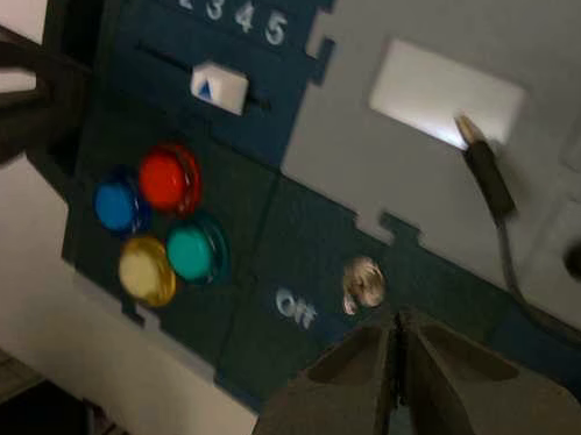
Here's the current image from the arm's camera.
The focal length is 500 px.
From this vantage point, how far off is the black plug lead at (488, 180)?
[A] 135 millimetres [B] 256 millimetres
[A] 135 millimetres
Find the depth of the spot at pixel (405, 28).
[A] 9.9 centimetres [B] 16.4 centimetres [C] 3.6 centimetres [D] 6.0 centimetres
[B] 16.4 centimetres
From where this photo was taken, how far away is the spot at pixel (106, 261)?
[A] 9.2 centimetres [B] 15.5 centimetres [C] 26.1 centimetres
[C] 26.1 centimetres
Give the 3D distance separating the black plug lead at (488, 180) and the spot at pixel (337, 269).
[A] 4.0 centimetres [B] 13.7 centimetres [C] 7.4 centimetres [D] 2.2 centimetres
[C] 7.4 centimetres
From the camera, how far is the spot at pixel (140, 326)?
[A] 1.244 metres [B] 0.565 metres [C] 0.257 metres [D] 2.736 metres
[C] 0.257 metres
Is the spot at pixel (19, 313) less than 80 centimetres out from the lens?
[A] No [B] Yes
[B] Yes
